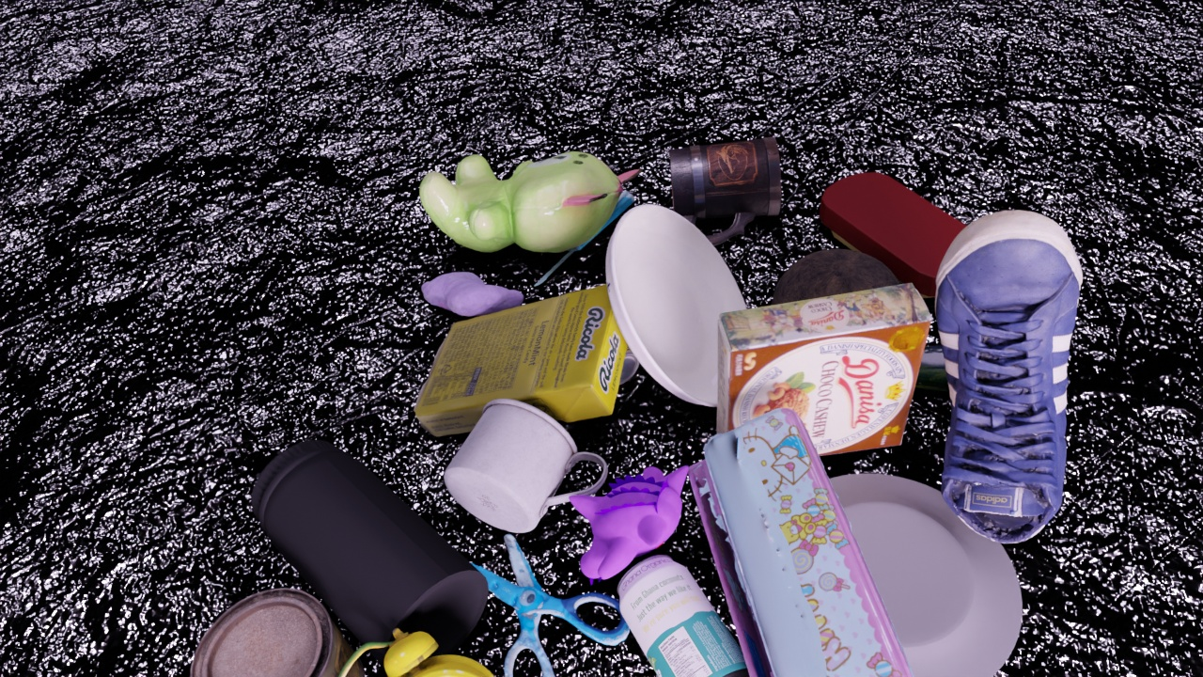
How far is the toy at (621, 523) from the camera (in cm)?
61.1
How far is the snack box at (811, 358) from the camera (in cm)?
65.3
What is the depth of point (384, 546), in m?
0.583
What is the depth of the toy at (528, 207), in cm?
87.6
